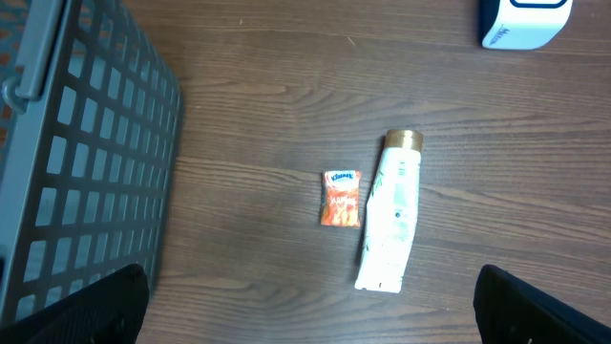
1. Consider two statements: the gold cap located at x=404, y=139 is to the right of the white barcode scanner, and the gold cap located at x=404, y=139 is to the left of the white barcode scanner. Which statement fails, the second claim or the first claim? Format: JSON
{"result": "the first claim"}
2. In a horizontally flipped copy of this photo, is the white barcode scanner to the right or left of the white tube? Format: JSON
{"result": "left"}
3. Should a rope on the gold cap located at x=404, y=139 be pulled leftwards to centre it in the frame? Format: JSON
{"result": "yes"}
